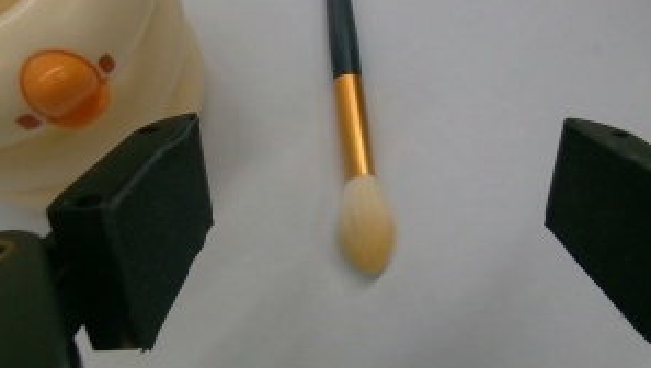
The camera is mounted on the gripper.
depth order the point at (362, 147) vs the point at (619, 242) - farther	The point at (362, 147).
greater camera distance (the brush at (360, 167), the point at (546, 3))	The point at (546, 3).
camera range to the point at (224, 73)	0.214 metres.
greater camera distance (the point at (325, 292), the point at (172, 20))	The point at (325, 292).
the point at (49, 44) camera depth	0.111 metres.
